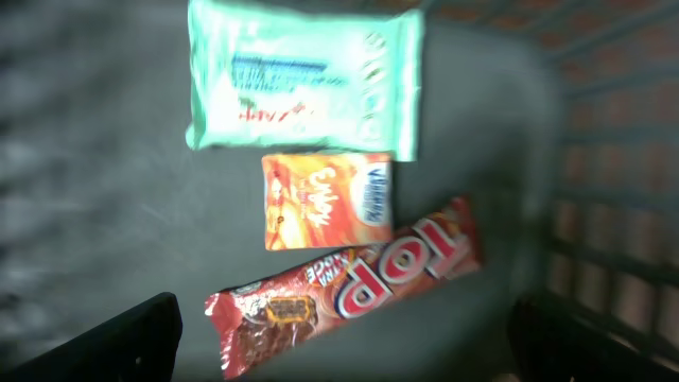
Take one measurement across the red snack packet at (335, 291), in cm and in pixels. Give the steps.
Physical span ≈ 17.2 cm
Opposite edges: (220, 337), (476, 235)
Span in the image = √((476 − 220)² + (337 − 235)²) = 276 px
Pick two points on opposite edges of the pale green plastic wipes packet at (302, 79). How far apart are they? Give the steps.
Physical span ≈ 13.0 cm
Opposite edges: (192, 74), (419, 86)
Span in the image = √((419 − 192)² + (86 − 74)²) = 227 px
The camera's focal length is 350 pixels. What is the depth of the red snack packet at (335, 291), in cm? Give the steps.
Depth = focal length × physical span / span in the image = 350 × 17.2 / 276 = 21.8 cm
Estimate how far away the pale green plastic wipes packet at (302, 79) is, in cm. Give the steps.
Depth = focal length × physical span / span in the image = 350 × 13.0 / 227 = 20.0 cm
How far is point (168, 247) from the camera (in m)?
0.21
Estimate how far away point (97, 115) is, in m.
0.20
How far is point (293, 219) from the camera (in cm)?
18.9
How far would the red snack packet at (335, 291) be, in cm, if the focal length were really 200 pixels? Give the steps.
Depth = focal length × physical span / span in the image = 200 × 17.2 / 276 = 12.5 cm
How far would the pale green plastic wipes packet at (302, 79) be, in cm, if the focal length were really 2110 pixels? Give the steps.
Depth = focal length × physical span / span in the image = 2110 × 13.0 / 227 = 120.8 cm
